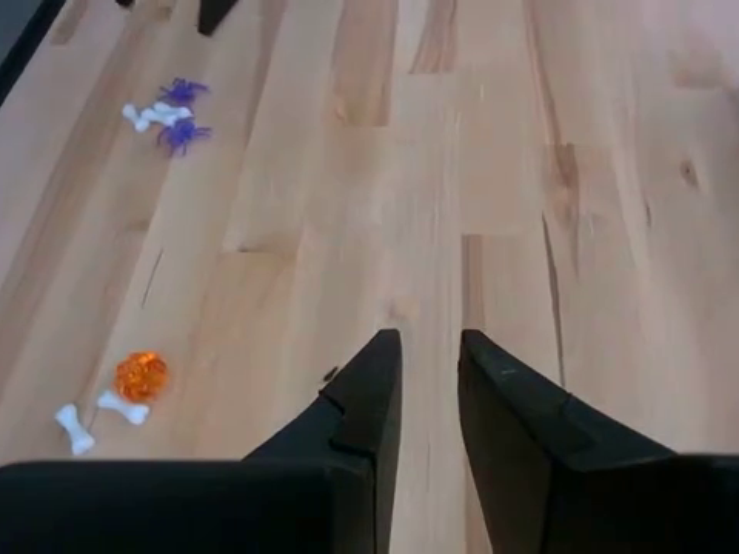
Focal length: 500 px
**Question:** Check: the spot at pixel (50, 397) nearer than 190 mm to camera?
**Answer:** no

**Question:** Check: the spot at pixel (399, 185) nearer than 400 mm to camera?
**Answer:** yes

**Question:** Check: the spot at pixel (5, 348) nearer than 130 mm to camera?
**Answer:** no

